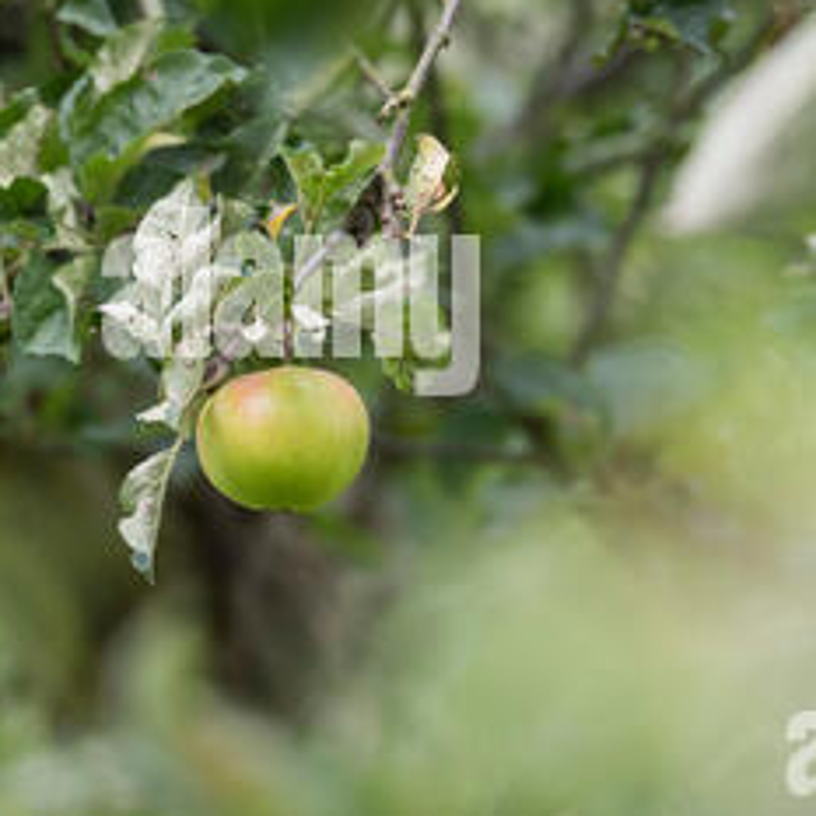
[request] What's the extra depth of the green apple located at (x=285, y=439) beyond the point at (x=295, y=5)? Use m. Answer in a sentence.
[reply] The green apple located at (x=285, y=439) is farther from the camera than the point at (x=295, y=5) by 0.338 m.
[request] Length of the straight line joining the point at (x=295, y=5) and the green apple located at (x=285, y=439)? Use m. Answer in a sentence.
[reply] The green apple located at (x=285, y=439) lies at a distance from the point at (x=295, y=5) of about 0.356 m.
[request] please estimate depth for the point at (x=71, y=134)
Use m. Answer in a sentence.
[reply] The camera sees the point at (x=71, y=134) at a depth of 0.944 m.
[request] what depth is the point at (x=260, y=285) at
Use m. Answer in a sentence.
[reply] From the viewpoint of this photo, the point at (x=260, y=285) is 0.843 m away.
